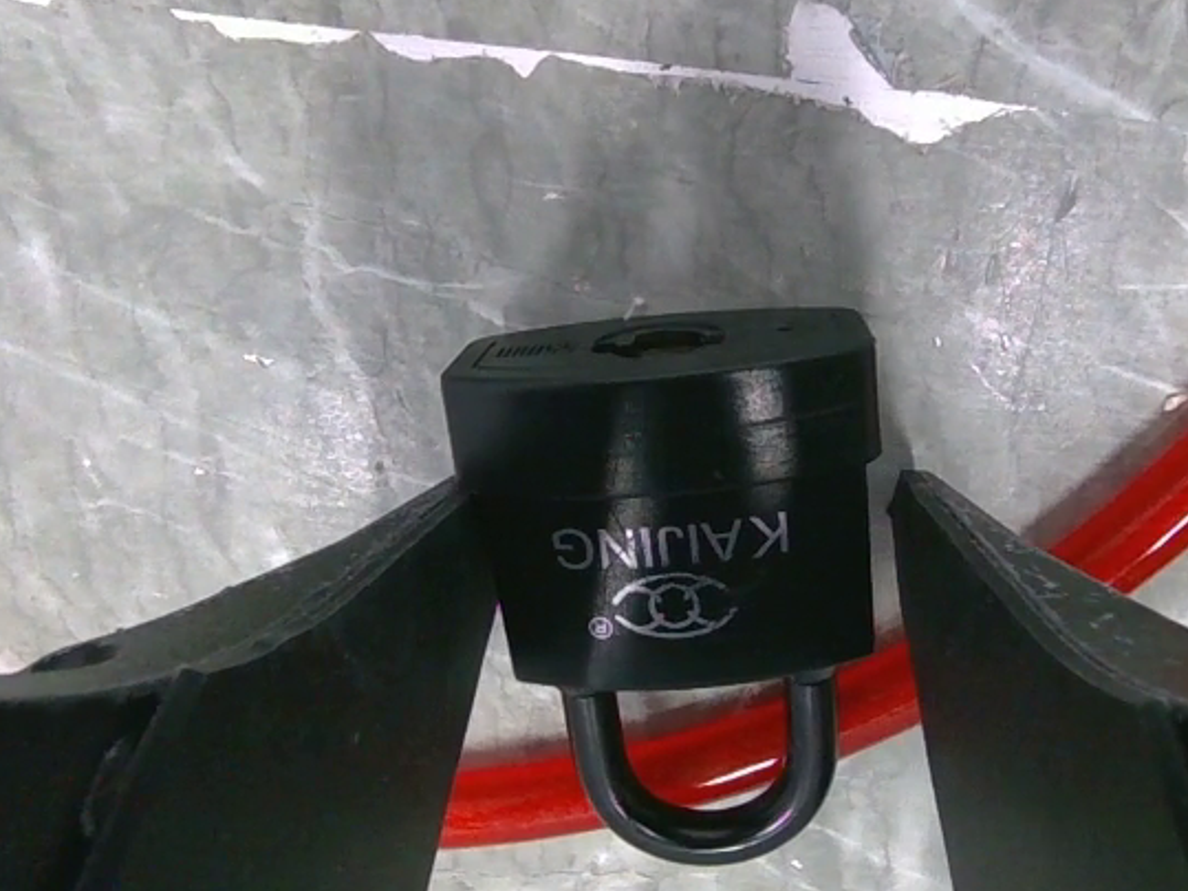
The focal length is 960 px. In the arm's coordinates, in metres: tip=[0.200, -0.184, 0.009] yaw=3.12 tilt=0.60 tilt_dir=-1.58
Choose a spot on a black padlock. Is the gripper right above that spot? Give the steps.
Black padlock: at (664, 435)
Where the gripper would land: (697, 488)
Gap right in the image ≈ -0.002 m
Gap up in the image ≈ 0.020 m
Image right, in the arm's axes = (cos(yaw), sin(yaw)) = (cos(3.12), sin(3.12)) = (-1.000, 0.022)
Image up, in the arm's axes = (-sin(yaw), cos(yaw)) = (-0.022, -1.000)
Move = gap right × image right + gap up × image up = -0.002 × (-1.000, 0.022) + 0.020 × (-0.022, -1.000) = (0.002, -0.020) m
Target = tip + move = (0.200, -0.184) + (0.002, -0.020) = (0.202, -0.204) m
Length of the move = √(0.002² + (-0.020)²) = 0.02010 m
Lined up (within 0.02 m)? 0.02010 ≥ 0.02, so no
